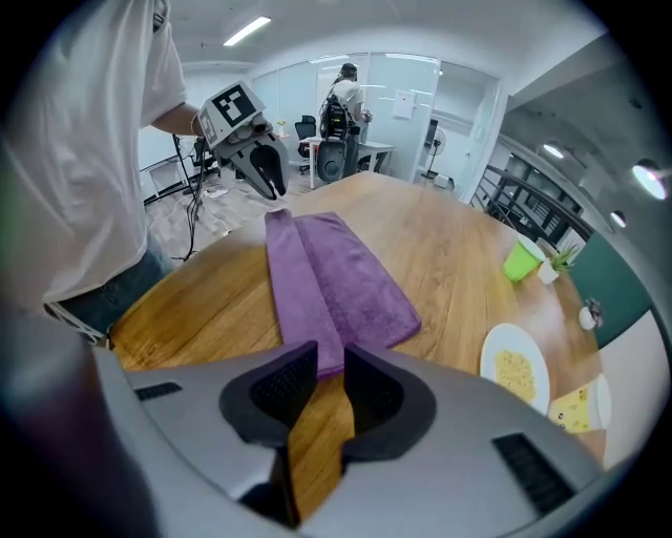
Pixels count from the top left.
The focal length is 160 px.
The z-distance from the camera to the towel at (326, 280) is 8.0 inches.
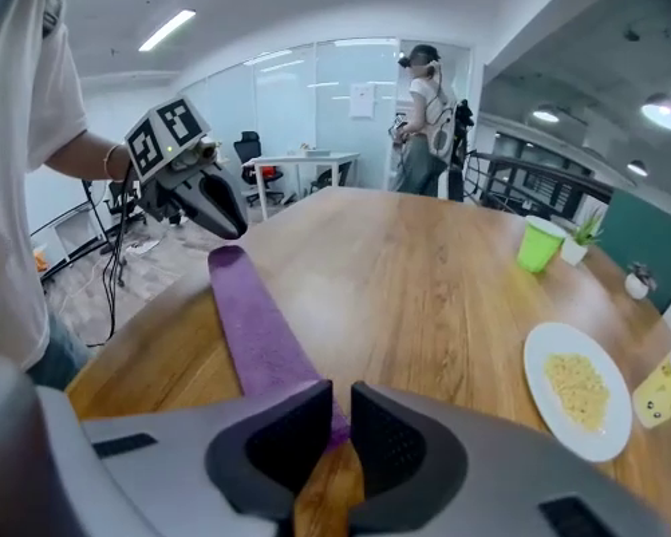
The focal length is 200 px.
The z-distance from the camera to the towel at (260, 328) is 6.5 inches.
